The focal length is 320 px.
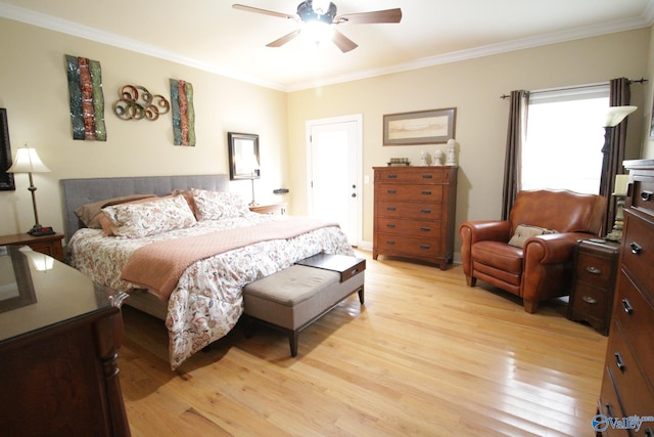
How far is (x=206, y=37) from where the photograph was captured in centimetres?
341

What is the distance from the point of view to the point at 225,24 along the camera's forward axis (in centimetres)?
311

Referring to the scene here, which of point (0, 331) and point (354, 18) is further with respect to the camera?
point (354, 18)

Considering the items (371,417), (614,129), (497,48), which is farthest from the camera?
(497,48)

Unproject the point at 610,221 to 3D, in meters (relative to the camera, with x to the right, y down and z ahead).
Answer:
(2.64, 0.03, 2.95)

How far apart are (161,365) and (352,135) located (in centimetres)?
395

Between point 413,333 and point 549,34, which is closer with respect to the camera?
point 413,333

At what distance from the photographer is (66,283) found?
3.75 ft

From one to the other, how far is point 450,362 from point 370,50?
11.3ft

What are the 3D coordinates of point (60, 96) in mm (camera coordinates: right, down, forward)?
(-2568, -1173, 3064)

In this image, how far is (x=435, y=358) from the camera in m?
2.20

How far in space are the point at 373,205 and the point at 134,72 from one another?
10.9ft

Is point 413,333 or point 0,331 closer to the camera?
point 0,331

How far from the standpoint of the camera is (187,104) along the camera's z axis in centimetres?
408

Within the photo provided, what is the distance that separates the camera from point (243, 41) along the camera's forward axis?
3533mm

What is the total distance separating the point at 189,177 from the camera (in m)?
4.12

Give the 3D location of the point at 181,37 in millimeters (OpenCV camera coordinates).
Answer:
(-1561, -1939, 3406)

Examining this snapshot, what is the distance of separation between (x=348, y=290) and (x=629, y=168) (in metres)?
2.04

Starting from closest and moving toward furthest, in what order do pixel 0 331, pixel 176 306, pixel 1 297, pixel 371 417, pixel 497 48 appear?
pixel 0 331 → pixel 1 297 → pixel 371 417 → pixel 176 306 → pixel 497 48

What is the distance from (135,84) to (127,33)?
510mm

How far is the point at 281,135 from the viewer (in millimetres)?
5539

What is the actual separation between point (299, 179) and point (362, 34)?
2763 millimetres

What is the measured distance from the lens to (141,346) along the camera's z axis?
2.40 m
